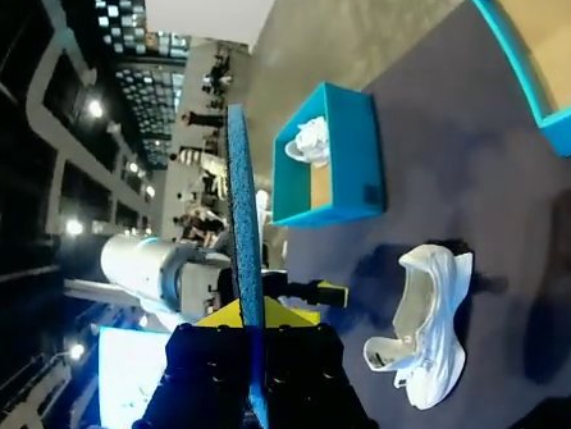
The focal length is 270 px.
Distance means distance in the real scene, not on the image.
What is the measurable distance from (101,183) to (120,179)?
23.89 inches

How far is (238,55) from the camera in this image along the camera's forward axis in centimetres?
596.2

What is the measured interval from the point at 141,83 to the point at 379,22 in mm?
6702

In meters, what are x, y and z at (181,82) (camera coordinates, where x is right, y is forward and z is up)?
(-2.762, 6.270, 3.569)

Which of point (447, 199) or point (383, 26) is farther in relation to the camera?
point (383, 26)

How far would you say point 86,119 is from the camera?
5105 mm

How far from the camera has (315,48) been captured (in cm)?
265.7

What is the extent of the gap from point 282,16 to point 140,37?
12.833 ft

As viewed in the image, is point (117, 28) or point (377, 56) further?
point (117, 28)

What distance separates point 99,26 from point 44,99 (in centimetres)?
249.4

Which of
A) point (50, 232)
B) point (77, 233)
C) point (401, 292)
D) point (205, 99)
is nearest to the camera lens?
point (401, 292)

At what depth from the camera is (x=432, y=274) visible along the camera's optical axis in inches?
13.25

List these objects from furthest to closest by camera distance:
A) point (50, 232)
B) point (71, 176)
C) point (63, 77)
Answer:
point (71, 176) → point (50, 232) → point (63, 77)

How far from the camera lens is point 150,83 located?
602.4cm

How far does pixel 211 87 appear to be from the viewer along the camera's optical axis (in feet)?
21.238

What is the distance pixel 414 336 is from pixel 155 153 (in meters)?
7.950

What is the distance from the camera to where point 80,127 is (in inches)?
194.43

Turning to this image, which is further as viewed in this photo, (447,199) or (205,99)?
(205,99)

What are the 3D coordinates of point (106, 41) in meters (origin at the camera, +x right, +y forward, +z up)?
(-4.522, 4.761, 4.482)

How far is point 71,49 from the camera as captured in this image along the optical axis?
368.6cm

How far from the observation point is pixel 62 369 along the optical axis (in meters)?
4.075

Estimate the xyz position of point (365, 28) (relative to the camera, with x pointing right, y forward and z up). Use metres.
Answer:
(0.715, 1.788, 1.517)

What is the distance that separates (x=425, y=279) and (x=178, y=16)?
642.2 centimetres
